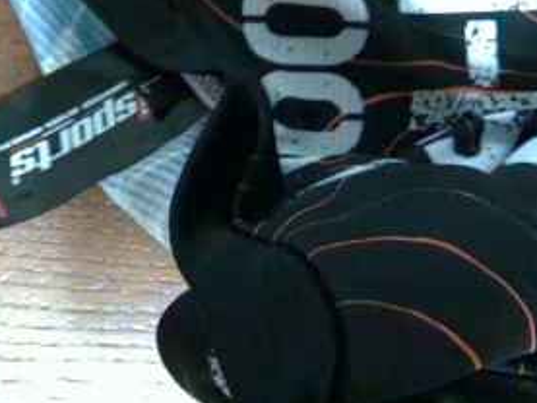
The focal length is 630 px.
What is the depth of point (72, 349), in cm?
15.5
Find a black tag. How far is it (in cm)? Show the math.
Position in the image: (57, 150)
Edge pixels: (50, 74), (102, 178)
Size in pixels = sqrt((102 - 50)^2 + (178 - 74)^2) = 116 px
Actual size ≈ 2.5 cm
Distance = focal length * actual size / size in pixels = 630 * 2.5 / 116 = 13.6 cm
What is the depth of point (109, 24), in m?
0.136
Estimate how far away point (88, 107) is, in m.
0.138
